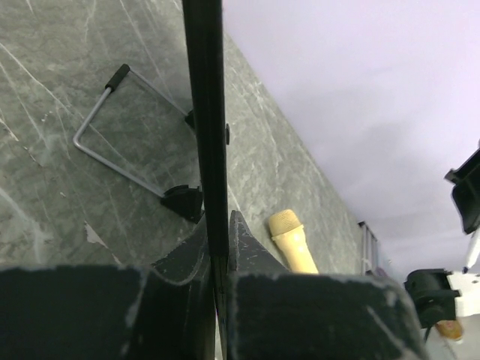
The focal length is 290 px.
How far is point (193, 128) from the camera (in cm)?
42.3
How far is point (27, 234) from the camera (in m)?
0.208
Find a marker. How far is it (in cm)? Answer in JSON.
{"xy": [474, 247], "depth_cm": 27.0}
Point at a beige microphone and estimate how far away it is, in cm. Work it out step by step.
Location: (286, 226)
Edge pixels: (280, 248), (305, 240)
Size in the image = √((305 - 280)² + (248 - 240)²) = 26 px
True size ≈ 3.9 cm
Depth = focal length × true size / size in the image = 290 × 3.9 / 26 = 43.5 cm
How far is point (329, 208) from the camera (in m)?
0.694
